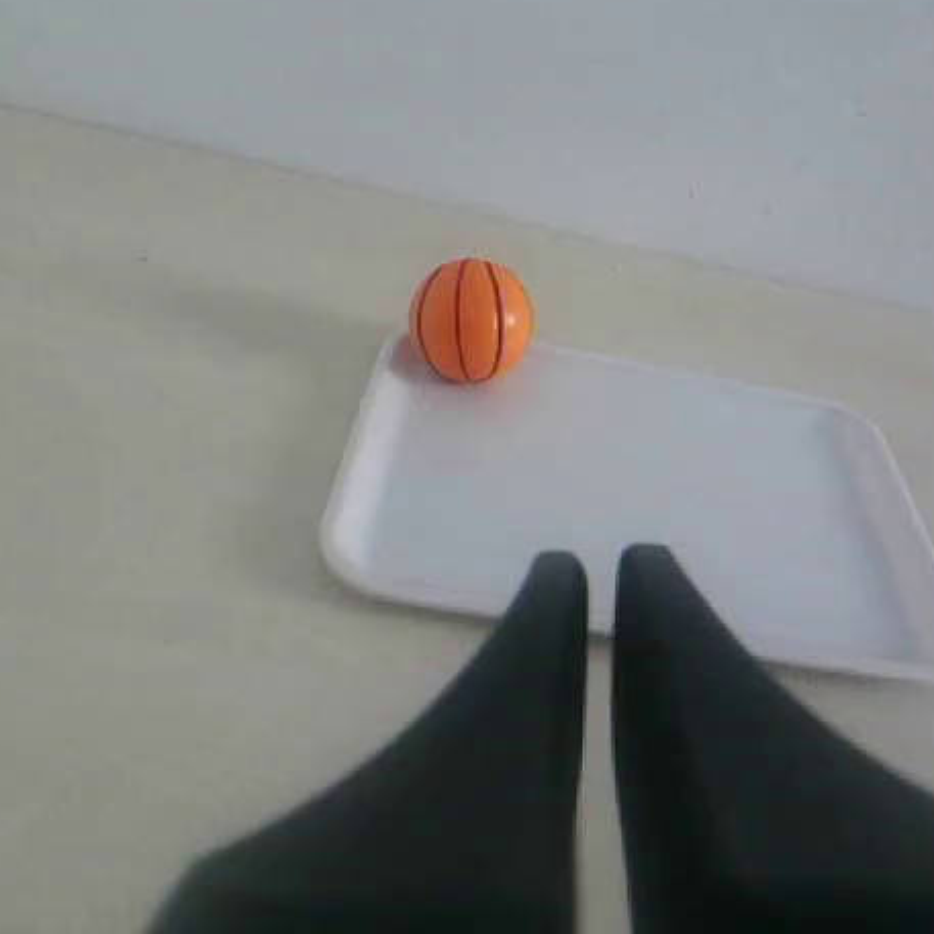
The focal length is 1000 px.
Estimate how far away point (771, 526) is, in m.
0.455
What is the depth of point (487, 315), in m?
0.472
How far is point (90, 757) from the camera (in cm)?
28.9
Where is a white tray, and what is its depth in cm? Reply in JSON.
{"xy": [646, 493], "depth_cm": 45.4}
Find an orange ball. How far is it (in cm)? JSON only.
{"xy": [473, 319], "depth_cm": 47.1}
